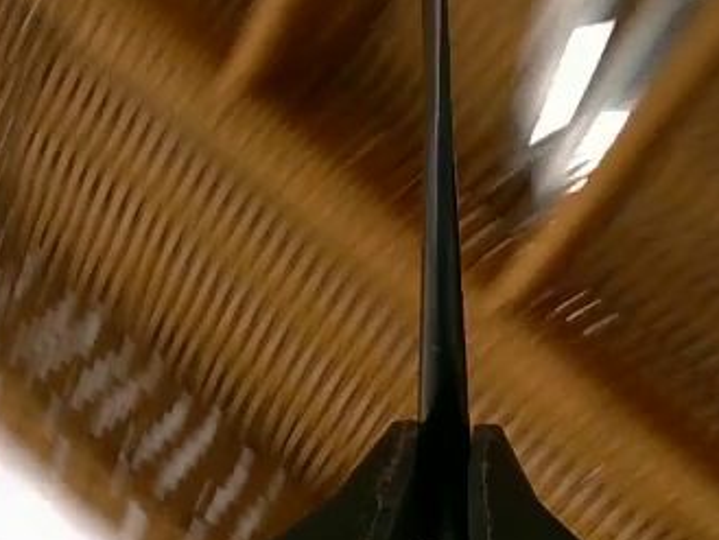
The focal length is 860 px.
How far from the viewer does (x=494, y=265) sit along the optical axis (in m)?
0.229

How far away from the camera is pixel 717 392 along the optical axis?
222 millimetres

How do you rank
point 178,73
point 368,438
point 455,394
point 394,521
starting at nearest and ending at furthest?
point 394,521
point 455,394
point 178,73
point 368,438

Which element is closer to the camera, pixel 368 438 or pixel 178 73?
pixel 178 73

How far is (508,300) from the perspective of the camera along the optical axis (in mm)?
221

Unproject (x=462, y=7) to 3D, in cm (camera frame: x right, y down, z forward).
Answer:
(2.8, -7.1, 23.6)

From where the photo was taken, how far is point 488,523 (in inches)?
3.75

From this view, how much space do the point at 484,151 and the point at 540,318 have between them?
4.9 centimetres

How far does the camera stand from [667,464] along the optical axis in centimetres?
21.2

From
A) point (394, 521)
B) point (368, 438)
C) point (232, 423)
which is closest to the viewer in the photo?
point (394, 521)

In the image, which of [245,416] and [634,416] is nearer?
[634,416]

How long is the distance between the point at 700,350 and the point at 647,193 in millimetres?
45

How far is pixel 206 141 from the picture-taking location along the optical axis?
9.46 inches

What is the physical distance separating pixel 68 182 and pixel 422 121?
0.401 ft

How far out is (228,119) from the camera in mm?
233

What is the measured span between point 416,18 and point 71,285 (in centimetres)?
14.9

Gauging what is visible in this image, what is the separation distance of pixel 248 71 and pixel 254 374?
10.5 centimetres

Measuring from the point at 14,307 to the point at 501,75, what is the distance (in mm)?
187

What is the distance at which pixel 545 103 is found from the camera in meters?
0.230

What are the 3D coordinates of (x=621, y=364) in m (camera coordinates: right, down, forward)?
(0.072, 0.026, 0.229)

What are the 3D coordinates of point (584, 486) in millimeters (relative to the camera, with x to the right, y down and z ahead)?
(65, 63, 240)

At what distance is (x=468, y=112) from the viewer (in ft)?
0.790

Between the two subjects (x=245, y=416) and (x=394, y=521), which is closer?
(x=394, y=521)
